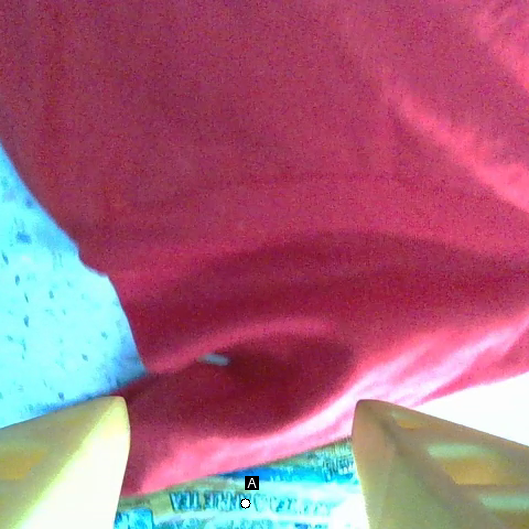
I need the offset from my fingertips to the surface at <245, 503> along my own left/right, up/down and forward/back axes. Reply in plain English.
Travel 0.2 cm to the right, 7.5 cm down and 3.1 cm forward.
